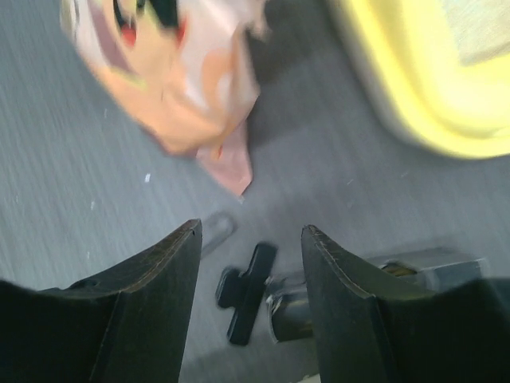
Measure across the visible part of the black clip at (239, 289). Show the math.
True span ≈ 4.4 cm
Edge pixels: (219, 283), (262, 297)
Span in pixels = √((262 − 219)² + (297 − 283)²) = 45 px
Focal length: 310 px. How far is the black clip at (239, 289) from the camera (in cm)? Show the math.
Depth = focal length × true span / span in pixels = 310 × 4.4 / 45 = 30.3 cm
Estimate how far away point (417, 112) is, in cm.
23.2
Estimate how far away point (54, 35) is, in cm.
32.7
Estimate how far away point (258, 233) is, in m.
0.312
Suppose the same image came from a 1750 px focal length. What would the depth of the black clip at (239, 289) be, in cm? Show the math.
Depth = focal length × true span / span in pixels = 1750 × 4.4 / 45 = 171.1 cm
